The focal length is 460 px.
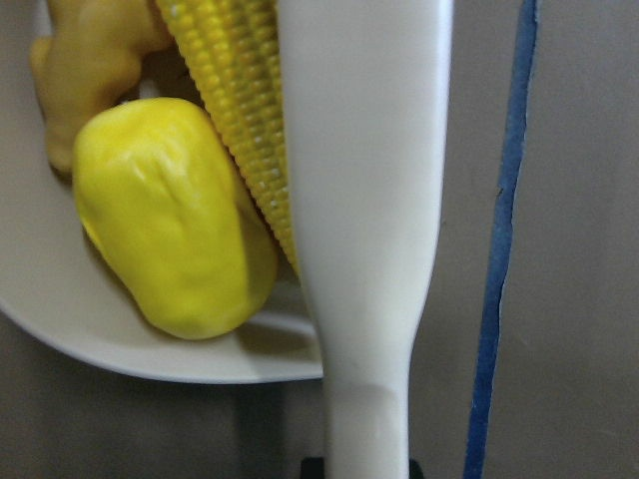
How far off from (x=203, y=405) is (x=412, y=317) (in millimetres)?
160

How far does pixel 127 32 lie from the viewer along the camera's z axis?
166mm

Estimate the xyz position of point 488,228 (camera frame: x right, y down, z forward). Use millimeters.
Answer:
(77, -5, 212)

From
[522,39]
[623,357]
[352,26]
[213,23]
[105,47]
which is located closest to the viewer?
[352,26]

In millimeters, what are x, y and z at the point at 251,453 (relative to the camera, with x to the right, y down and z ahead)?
(-36, 113, 241)

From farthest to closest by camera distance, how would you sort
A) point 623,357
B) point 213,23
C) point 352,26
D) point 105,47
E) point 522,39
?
1. point 623,357
2. point 522,39
3. point 105,47
4. point 213,23
5. point 352,26

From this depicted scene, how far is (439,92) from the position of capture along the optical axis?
0.340 ft

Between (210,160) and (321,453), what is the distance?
166mm

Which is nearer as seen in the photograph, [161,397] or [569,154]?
[569,154]

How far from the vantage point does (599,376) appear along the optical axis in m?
0.232

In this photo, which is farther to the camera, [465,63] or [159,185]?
[465,63]

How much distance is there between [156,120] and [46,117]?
0.183ft

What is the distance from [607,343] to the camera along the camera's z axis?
227 mm

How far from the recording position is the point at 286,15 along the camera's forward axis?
0.105m

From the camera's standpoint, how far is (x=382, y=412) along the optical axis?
4.53 inches

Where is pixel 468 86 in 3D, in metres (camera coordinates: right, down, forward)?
(0.063, -0.065, 0.197)

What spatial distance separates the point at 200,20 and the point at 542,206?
162mm

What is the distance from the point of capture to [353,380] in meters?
0.115

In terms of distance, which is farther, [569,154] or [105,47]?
[569,154]

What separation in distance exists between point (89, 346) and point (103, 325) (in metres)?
0.012

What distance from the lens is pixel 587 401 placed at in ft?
0.772

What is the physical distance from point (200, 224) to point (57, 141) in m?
0.072

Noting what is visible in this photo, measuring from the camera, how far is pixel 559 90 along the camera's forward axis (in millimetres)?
197
